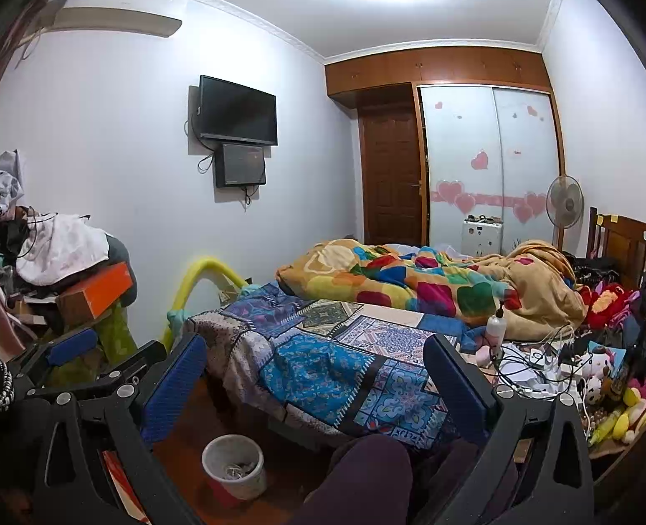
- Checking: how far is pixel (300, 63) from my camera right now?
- 205.3 centimetres
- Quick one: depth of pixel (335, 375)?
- 59.9 centimetres
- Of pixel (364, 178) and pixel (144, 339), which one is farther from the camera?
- Pixel (364, 178)
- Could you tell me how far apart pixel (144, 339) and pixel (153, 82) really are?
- 145.8 centimetres
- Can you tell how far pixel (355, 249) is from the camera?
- 131.4 centimetres
